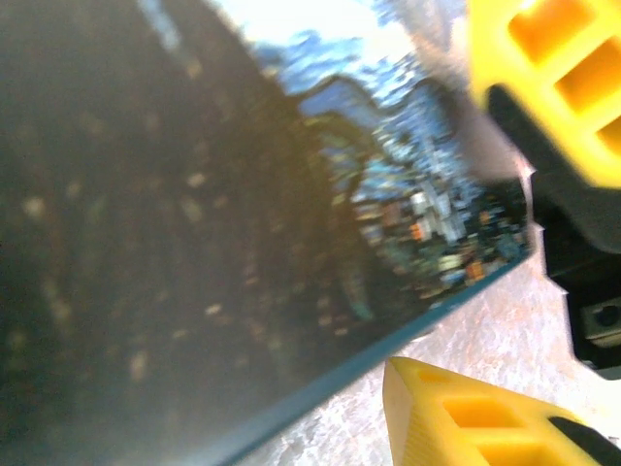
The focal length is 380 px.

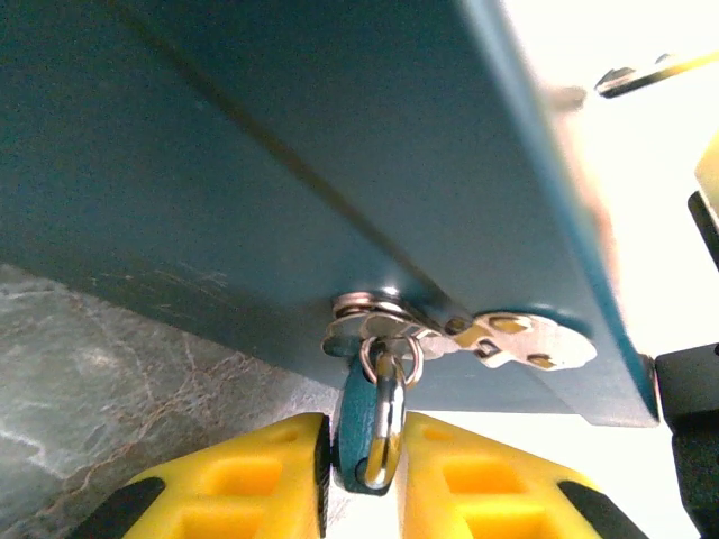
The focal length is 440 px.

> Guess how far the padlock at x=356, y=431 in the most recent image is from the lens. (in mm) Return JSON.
{"estimate_mm": 77}
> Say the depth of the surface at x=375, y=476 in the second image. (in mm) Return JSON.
{"estimate_mm": 72}
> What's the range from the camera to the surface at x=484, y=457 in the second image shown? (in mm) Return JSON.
{"estimate_mm": 71}
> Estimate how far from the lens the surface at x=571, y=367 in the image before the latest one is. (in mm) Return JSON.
{"estimate_mm": 418}
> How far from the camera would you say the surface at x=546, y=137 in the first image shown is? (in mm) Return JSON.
{"estimate_mm": 68}
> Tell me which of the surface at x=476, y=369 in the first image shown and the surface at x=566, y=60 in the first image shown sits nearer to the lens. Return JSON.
{"estimate": "surface at x=566, y=60 in the first image shown"}
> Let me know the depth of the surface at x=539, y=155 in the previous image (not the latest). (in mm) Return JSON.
{"estimate_mm": 71}
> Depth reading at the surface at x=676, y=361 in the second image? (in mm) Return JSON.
{"estimate_mm": 115}
